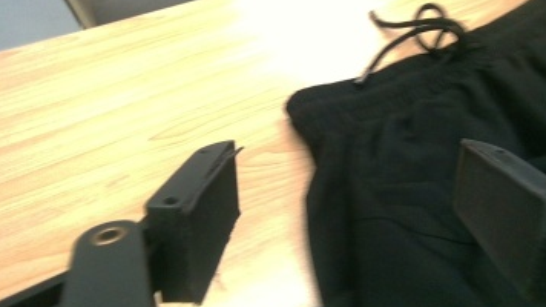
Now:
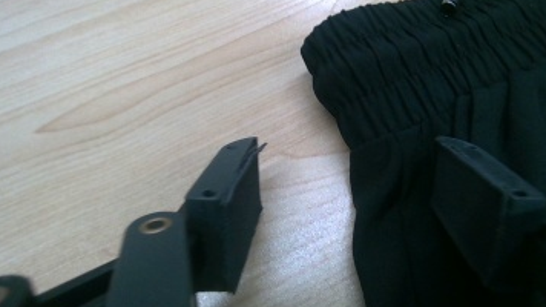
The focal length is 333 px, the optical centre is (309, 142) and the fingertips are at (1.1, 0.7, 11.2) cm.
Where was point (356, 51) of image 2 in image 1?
[309, 103]
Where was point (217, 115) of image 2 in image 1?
[237, 133]
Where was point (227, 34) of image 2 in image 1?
[243, 95]
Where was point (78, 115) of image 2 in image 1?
[169, 132]
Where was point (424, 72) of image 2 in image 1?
[345, 112]
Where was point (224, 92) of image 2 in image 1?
[242, 123]
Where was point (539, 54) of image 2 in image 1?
[403, 105]
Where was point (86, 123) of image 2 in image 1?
[174, 136]
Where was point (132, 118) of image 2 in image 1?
[195, 134]
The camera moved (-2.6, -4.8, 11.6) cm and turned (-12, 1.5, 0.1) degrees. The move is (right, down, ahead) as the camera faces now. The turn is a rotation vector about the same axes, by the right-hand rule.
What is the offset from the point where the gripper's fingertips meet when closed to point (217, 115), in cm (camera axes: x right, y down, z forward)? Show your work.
Same point in image 1: (237, 133)
Lens distortion: small
With the camera's turn undone = (237, 133) rotated by (12, -1.5, -0.1) degrees = (226, 62)
Shift in y = 62 - 115 = -53 px
Pixels from centre = 62 - 142 = -80 px
Depth = (focal length * move down - pixels from centre * move ahead) / shift = (333 * (-4.8) - (-80) * 11.6) / (-53) = (-1598.4 - (-928)) / (-53) = -670.4 / (-53) = 12.6 cm
Right of the camera = (x - centre x) * depth / focal length = (217 - 309) * 12.6 / 333 = -3.5 cm
Down from the camera = (y - centre y) * depth / focal length = (115 - 142) * 12.6 / 333 = -1.0 cm
From the fingertips = (right, down, depth) - fingertips = (-3.5, -1.0, 12.6) - (1.1, 0.7, 11.2) = (-4.6, -1.7, 1.4) cm
Would closing now pinch that exact spot? no
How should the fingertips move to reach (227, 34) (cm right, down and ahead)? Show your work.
Same point in image 1: (243, 95)
Lens distortion: small, but the parallax is too slight for a reliable depth
Depth by eye: about 14.5 cm
Right of the camera = (x - centre x) * depth / focal length = (227 - 309) * 14.5 / 333 = -3.6 cm
Down from the camera = (y - centre y) * depth / focal length = (34 - 142) * 14.5 / 333 = -4.7 cm
From the fingertips = (right, down, depth) - fingertips = (-3.6, -4.7, 14.5) - (1.1, 0.7, 11.2) = (-4.7, -5.4, 3.3) cm
Would closing now pinch that exact spot? no
